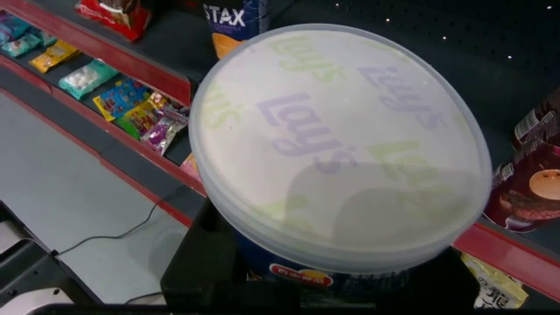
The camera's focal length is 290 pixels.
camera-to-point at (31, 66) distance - 1.07 m.
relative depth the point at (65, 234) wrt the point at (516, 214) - 1.03 m.
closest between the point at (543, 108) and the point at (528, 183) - The point at (528, 183).
